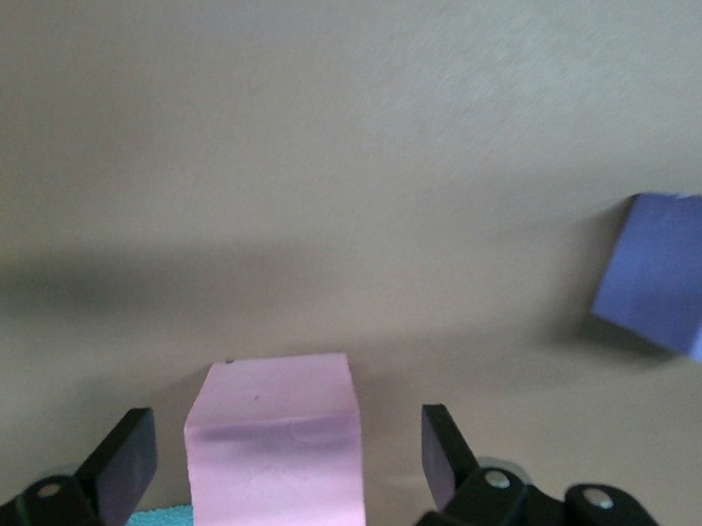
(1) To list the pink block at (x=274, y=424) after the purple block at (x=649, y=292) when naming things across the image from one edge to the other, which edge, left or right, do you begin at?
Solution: right
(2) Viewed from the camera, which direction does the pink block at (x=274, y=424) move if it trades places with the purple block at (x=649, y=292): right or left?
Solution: right
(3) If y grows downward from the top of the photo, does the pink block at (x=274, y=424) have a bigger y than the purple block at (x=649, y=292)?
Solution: yes
